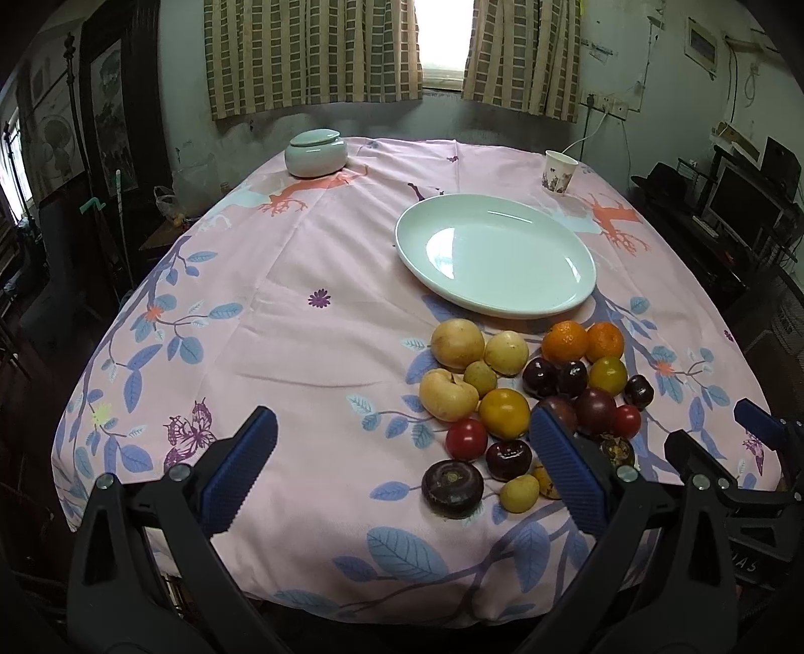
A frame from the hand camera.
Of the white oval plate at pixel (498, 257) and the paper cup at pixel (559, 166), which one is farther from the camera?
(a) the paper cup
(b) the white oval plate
(a)

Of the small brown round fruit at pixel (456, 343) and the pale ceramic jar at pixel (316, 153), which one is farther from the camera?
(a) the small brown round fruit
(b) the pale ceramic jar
(b)

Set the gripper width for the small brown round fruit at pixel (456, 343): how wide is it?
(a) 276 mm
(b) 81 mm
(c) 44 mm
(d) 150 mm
(c)

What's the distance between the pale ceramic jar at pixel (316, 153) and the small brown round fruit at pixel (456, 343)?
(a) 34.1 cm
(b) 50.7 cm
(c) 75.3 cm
(b)

